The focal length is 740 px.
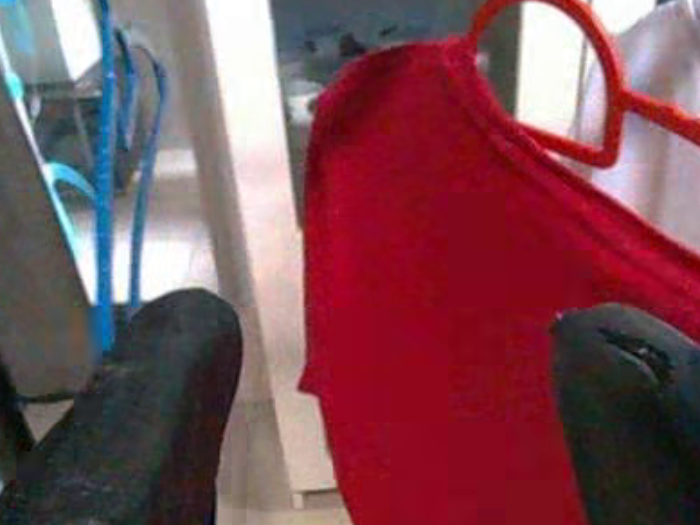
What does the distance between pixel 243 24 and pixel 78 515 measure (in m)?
0.686

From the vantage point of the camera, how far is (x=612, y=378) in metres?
0.081

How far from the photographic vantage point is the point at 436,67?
305mm

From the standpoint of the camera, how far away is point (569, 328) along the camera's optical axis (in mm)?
94

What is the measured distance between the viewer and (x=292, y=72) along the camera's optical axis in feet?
2.522

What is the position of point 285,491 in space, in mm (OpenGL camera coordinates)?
(-99, -351, -1095)

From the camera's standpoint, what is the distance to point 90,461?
6.3 cm

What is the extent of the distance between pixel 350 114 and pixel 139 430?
295 mm

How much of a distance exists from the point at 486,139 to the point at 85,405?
9.54 inches

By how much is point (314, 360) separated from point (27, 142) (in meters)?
0.803

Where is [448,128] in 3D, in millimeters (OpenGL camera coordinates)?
(41, 56, -307)

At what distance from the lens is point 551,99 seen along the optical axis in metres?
0.736

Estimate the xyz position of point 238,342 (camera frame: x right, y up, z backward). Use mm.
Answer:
(-16, -11, -101)

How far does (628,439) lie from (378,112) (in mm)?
273

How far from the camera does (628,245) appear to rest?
251 mm

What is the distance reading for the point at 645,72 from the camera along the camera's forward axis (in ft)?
1.137

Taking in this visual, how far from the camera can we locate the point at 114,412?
0.068 meters

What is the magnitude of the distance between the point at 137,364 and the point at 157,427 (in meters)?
0.011
